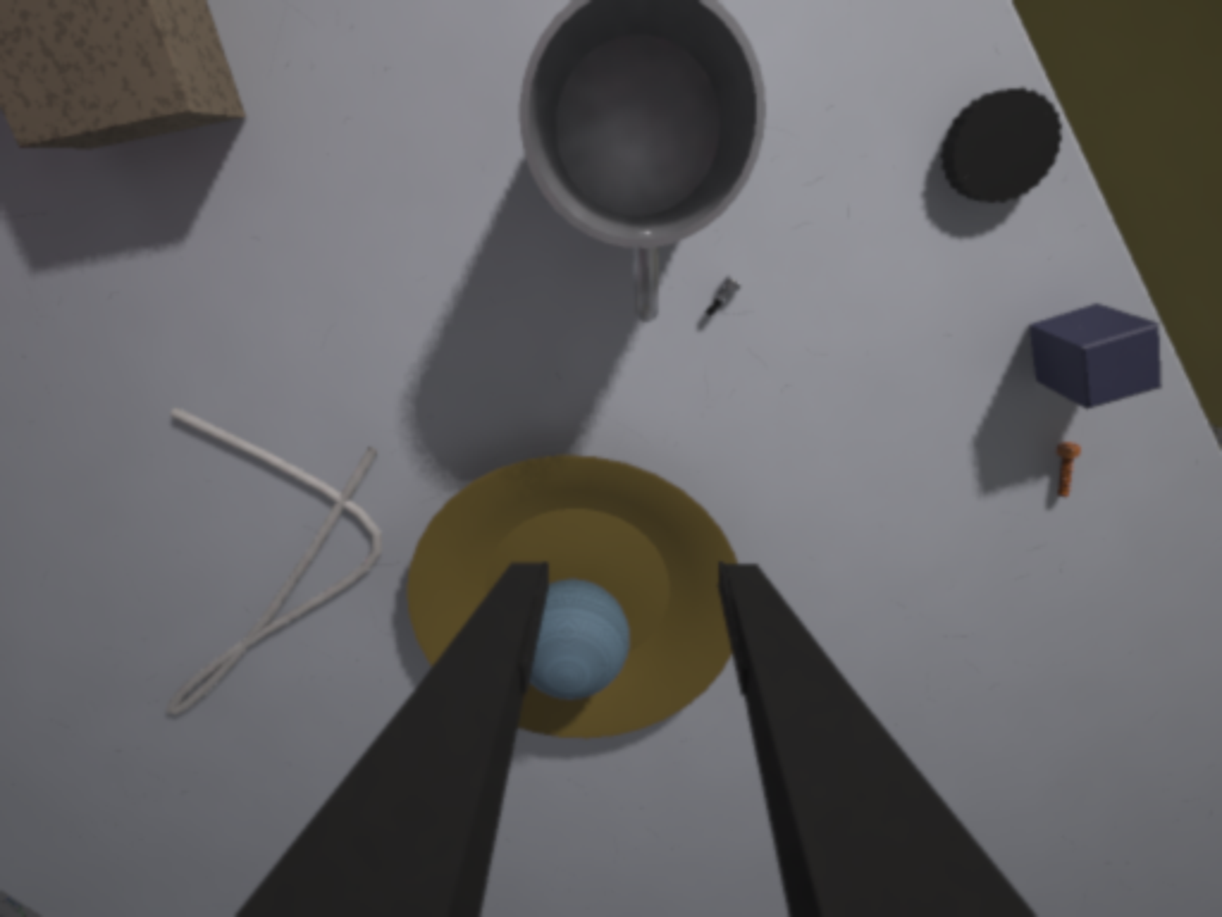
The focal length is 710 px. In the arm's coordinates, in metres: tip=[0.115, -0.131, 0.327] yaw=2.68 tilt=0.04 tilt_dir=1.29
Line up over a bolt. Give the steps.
Bolt: pixel (724, 294)
Spot straight below the gripper: (629, 327)
Gap right in the picture ≈ 0.048 m
Gap up in the picture ≈ 0.017 m
Picture right, in the arm's axes = (cos(yaw), sin(yaw)) = (cos(2.68), sin(2.68)) = (-0.895, 0.445)
Picture up, in the arm's axes = (-sin(yaw), cos(yaw)) = (-0.445, -0.895)
Move = gap right × picture right + gap up × picture up = 0.048 × (-0.895, 0.445) + 0.017 × (-0.445, -0.895) = (-0.051, 0.006) m
Target = tip + move = (0.115, -0.131) + (-0.051, 0.006) = (0.064, -0.125) m
Distance to move = √((-0.051)² + 0.006²) = 0.051 m
Already lined up (within 0.02 m)? 0.051 ≥ 0.02, so no
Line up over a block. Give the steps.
Block: pixel (1096, 354)
Spot straight below the gripper: (629, 327)
Gap right in the picture ≈ 0.215 m
Gap up in the picture ≈ -0.005 m
Picture right, in the arm's axes = (cos(yaw), sin(yaw)) = (cos(2.68), sin(2.68)) = (-0.895, 0.445)
Picture up, in the arm's axes = (-sin(yaw), cos(yaw)) = (-0.445, -0.895)
Move = gap right × picture right + gap up × picture up = 0.215 × (-0.895, 0.445) + (-0.005) × (-0.445, -0.895) = (-0.190, 0.100) m
Target = tip + move = (0.115, -0.131) + (-0.190, 0.100) = (-0.075, -0.031) m
Distance to move = √((-0.190)² + 0.100²) = 0.215 m
Already lined up (within 0.02 m)? 0.215 ≥ 0.02, so no
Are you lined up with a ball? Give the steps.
Ball: pixel (578, 641)
Spot straight below the gripper: (629, 327)
Gap right in the picture ≈ -0.029 m
Gap up in the picture ≈ -0.153 m
Picture right, in the arm's axes = (cos(yaw), sin(yaw)) = (cos(2.68), sin(2.68)) = (-0.895, 0.445)
Picture up, in the arm's axes = (-sin(yaw), cos(yaw)) = (-0.445, -0.895)
Move = gap right × picture right + gap up × picture up = -0.029 × (-0.895, 0.445) + (-0.153) × (-0.445, -0.895) = (0.094, 0.124) m
Target = tip + move = (0.115, -0.131) + (0.094, 0.124) = (0.209, -0.007) m
Distance to move = √(0.094² + 0.124²) = 0.156 m
Lined up (within 0.02 m)? 0.156 ≥ 0.02, so no
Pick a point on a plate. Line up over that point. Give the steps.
Plate: pixel (595, 543)
Spot straight below the gripper: (629, 327)
Gap right in the picture ≈ -0.021 m
Gap up in the picture ≈ -0.128 m
Picture right, in the arm's axes = (cos(yaw), sin(yaw)) = (cos(2.68), sin(2.68)) = (-0.895, 0.445)
Picture up, in the arm's axes = (-sin(yaw), cos(yaw)) = (-0.445, -0.895)
Move = gap right × picture right + gap up × picture up = -0.021 × (-0.895, 0.445) + (-0.128) × (-0.445, -0.895) = (0.076, 0.105) m
Target = tip + move = (0.115, -0.131) + (0.076, 0.105) = (0.191, -0.026) m
Distance to move = √(0.076² + 0.105²) = 0.130 m
Already lined up (within 0.02 m)? 0.130 ≥ 0.02, so no
